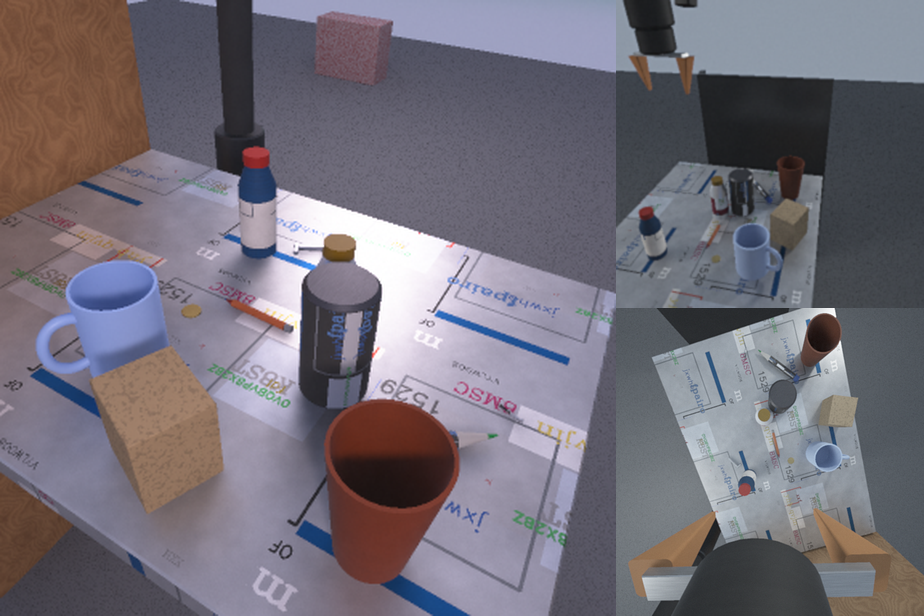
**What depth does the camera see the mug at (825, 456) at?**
Roughly 0.527 m.

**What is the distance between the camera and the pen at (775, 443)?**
Maybe 0.510 m.

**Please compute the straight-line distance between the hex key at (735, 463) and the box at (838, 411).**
My estimate is 0.336 m.

